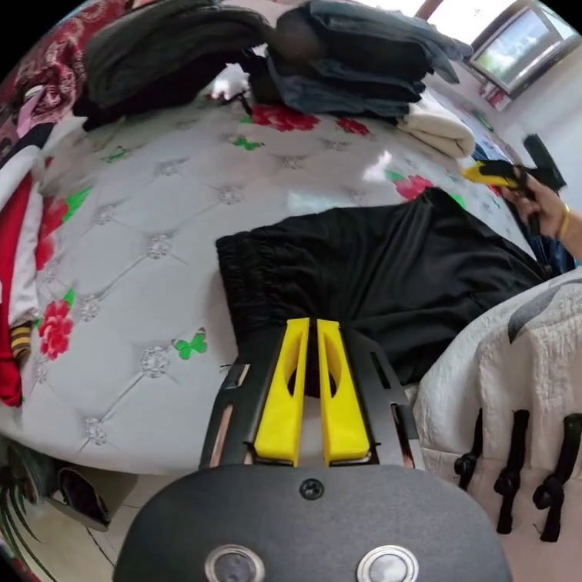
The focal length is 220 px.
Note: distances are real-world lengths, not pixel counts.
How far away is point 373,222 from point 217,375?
11.02 inches

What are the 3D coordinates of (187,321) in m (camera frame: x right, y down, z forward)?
(-0.115, 0.031, 0.224)

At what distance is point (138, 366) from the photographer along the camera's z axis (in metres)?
0.20

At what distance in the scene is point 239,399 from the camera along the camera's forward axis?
7.2cm

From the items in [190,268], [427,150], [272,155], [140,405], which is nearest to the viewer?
[140,405]

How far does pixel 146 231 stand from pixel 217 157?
168mm

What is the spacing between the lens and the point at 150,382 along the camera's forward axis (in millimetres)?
193

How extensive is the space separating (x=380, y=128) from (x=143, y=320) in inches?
25.77

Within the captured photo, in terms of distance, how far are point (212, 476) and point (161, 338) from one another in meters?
0.21

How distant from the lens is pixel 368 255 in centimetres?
26.6

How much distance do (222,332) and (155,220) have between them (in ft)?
0.61

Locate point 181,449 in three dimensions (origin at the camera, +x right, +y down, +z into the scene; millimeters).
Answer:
(-123, 161, 173)

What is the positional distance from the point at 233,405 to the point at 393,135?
0.68 m

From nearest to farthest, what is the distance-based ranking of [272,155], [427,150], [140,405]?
[140,405] < [272,155] < [427,150]

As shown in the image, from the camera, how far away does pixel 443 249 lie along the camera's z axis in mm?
303

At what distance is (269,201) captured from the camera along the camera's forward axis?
0.30m

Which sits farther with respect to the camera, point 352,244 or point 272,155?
point 272,155

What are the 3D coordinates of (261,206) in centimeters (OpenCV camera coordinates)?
(-4.3, -11.9, 29.6)

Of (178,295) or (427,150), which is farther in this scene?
(427,150)

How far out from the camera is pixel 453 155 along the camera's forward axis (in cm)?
48.6

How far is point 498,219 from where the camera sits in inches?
18.43

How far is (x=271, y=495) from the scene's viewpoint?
1.52 inches
